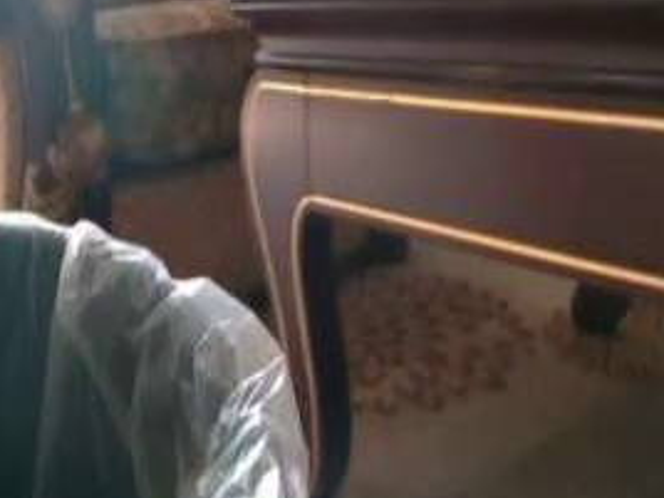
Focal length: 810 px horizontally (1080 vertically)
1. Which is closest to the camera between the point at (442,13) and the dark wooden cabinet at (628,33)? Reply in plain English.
Between the point at (442,13) and the dark wooden cabinet at (628,33), the one closer to the camera is the dark wooden cabinet at (628,33).
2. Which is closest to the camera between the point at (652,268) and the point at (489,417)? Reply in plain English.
Between the point at (652,268) and the point at (489,417), the one closer to the camera is the point at (652,268).
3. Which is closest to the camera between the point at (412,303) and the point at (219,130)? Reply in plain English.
Between the point at (412,303) and the point at (219,130), the one closer to the camera is the point at (219,130).
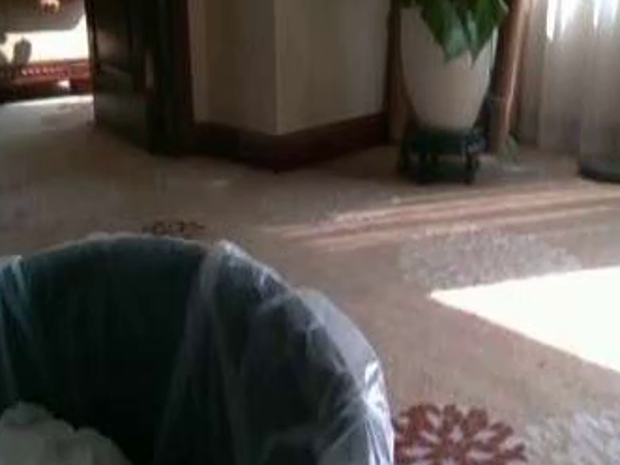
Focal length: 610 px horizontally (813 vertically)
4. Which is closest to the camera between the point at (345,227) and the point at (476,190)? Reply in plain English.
Between the point at (345,227) and the point at (476,190), the one closer to the camera is the point at (345,227).
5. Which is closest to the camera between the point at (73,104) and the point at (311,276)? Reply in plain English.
Between the point at (73,104) and the point at (311,276), the one closer to the camera is the point at (311,276).
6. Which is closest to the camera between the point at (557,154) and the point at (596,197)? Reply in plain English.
Between the point at (557,154) and the point at (596,197), the one closer to the camera is the point at (596,197).
